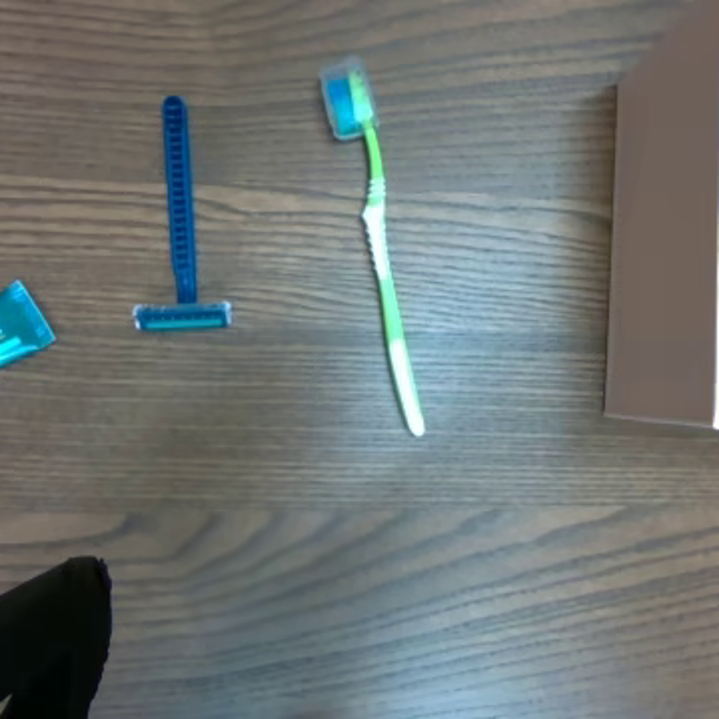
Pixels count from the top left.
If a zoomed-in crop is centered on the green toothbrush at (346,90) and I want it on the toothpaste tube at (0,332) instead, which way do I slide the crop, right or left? Left.
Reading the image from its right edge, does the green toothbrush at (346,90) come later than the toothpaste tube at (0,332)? No.
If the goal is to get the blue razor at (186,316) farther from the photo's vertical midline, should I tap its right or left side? Right.
